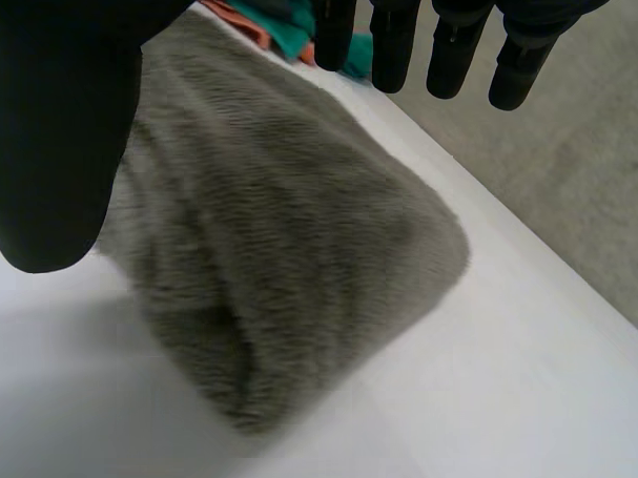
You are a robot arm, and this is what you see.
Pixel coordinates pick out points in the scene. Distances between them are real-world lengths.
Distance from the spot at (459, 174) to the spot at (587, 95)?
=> 7.9 inches
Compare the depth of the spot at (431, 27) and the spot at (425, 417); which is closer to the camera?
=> The spot at (425, 417)
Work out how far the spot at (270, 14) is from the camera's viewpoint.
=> 19.7 inches
